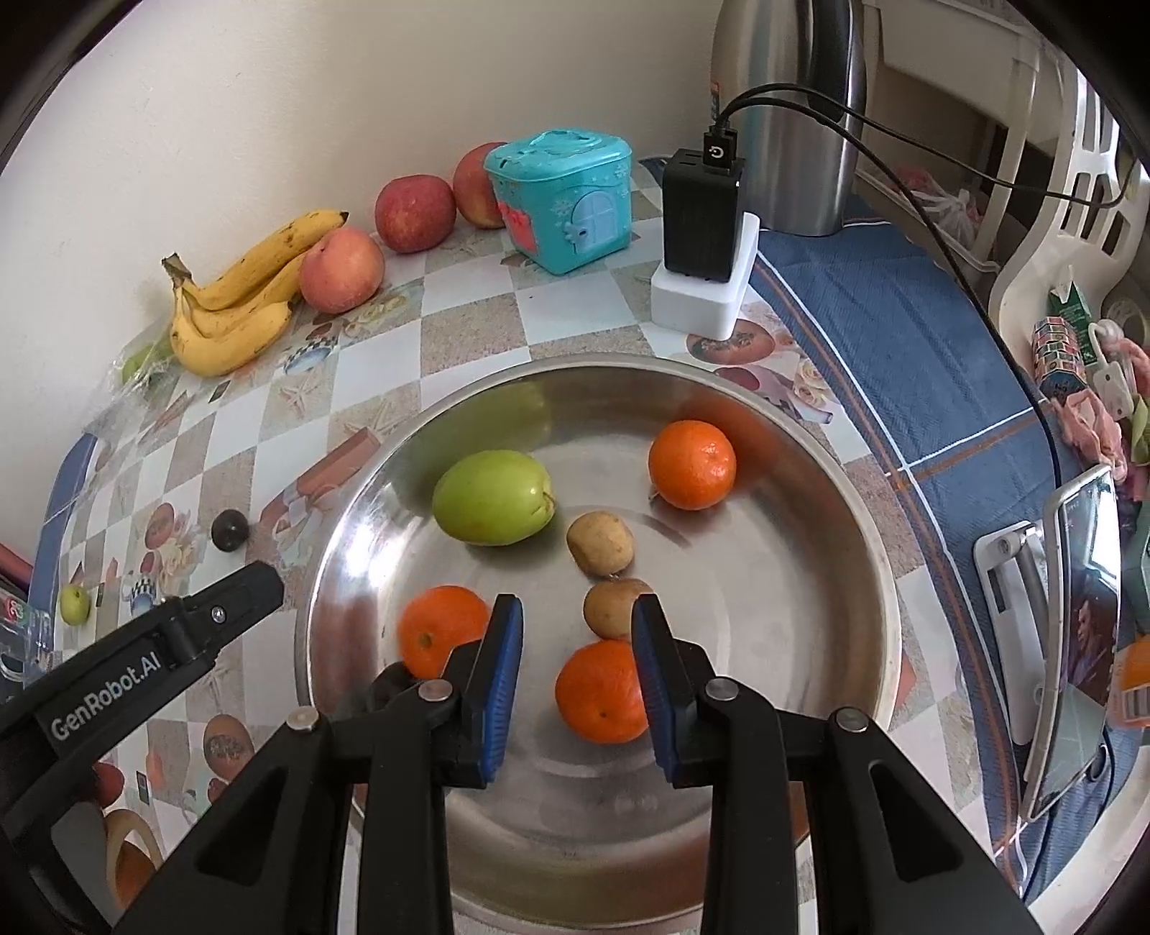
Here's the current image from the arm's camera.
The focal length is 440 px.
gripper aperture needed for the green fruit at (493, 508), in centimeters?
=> 5.2 cm
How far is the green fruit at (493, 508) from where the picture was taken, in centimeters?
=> 16.7 cm
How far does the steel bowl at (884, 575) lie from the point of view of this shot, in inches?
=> 5.1 in
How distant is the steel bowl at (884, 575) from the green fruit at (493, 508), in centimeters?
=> 15.0 cm
